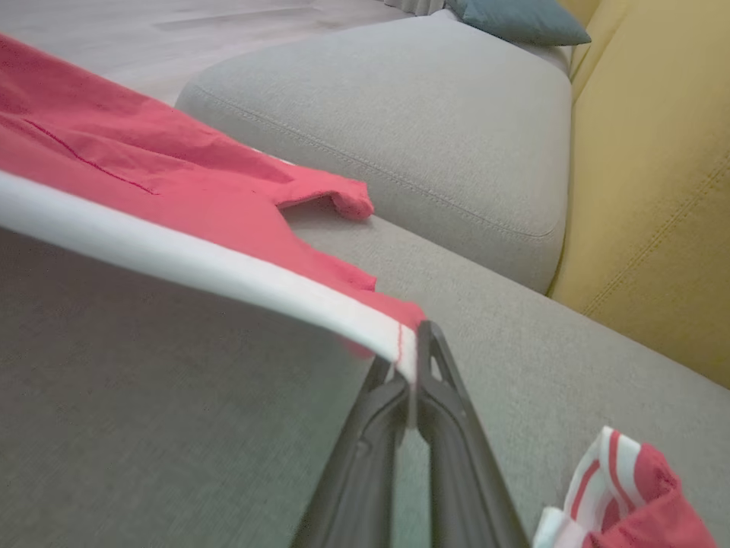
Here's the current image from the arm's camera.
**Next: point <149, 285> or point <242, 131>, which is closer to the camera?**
That would be point <149, 285>.

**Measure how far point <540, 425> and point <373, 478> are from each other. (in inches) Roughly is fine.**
I get 7 inches.

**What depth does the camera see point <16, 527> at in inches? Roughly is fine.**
The depth is 5 inches.

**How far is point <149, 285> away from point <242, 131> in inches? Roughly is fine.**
Around 14 inches, point to point.

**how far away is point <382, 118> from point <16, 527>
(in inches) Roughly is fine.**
Roughly 19 inches.

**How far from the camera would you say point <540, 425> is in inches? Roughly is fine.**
I'd say 7 inches.

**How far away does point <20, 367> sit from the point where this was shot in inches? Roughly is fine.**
About 6 inches.

